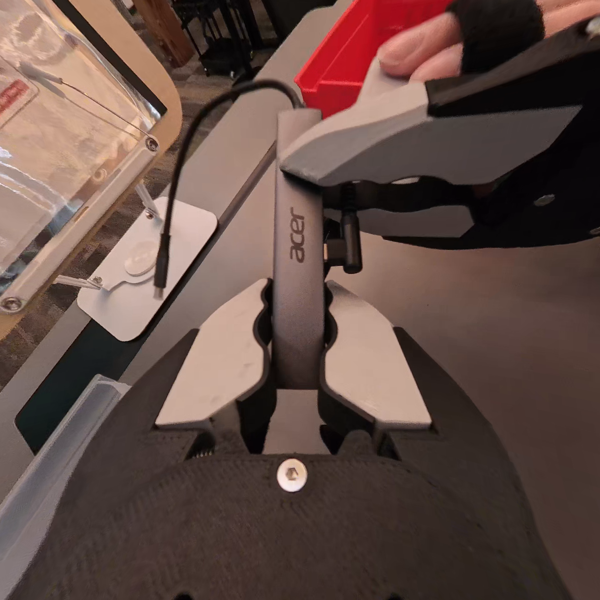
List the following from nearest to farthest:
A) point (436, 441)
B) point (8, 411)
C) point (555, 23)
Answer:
1. point (436, 441)
2. point (555, 23)
3. point (8, 411)

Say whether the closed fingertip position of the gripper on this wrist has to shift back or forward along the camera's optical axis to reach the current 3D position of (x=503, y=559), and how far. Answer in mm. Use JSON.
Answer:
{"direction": "back", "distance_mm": 104}

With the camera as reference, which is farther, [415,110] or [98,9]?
[98,9]

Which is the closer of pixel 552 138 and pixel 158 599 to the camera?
pixel 158 599

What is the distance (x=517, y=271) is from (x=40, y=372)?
622 millimetres

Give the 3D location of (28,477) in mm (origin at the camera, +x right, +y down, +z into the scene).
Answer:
(-208, 136, 193)

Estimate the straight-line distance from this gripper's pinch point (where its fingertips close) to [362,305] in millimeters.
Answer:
48

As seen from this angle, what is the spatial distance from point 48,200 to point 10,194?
22 mm

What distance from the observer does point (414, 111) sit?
7.6cm

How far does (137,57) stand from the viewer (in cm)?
24.4

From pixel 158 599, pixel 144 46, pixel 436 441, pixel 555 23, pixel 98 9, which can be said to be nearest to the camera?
pixel 158 599

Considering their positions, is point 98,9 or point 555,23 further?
point 98,9

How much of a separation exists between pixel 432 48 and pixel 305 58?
1.856 ft

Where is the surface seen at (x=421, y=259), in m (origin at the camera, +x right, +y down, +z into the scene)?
(0.134, -0.045, 0.279)

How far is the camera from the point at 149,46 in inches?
107.07

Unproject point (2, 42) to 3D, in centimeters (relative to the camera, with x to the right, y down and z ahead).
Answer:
(-22.5, -19.5, 19.0)

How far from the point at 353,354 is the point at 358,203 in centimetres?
7.0

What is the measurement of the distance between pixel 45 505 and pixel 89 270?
1.80 meters

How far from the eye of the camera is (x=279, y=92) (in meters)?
0.48

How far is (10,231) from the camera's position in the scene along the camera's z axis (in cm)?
21.3

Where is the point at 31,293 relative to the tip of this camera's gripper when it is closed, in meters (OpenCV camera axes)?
(-0.234, 0.003, 0.076)

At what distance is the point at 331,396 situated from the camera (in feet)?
0.23

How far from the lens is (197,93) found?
203.4 cm

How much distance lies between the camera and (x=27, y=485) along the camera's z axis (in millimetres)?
194

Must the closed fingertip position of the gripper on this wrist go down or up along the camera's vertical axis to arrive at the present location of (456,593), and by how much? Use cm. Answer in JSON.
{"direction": "down", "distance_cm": 5.2}

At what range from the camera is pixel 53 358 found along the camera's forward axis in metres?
0.37

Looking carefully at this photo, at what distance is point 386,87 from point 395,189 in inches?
1.49
